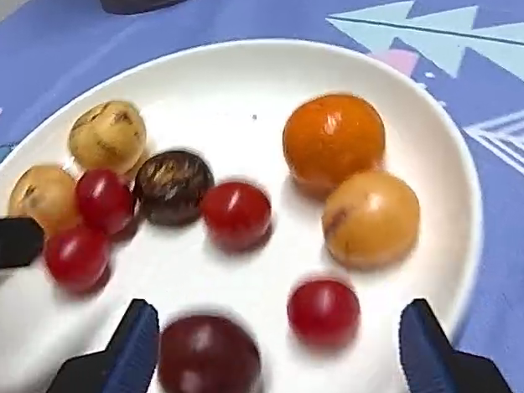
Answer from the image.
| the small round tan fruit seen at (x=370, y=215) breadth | 3.9 centimeters |
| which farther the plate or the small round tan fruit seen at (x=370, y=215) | the plate |
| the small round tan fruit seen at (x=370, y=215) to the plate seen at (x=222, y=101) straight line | 14.5 centimeters |
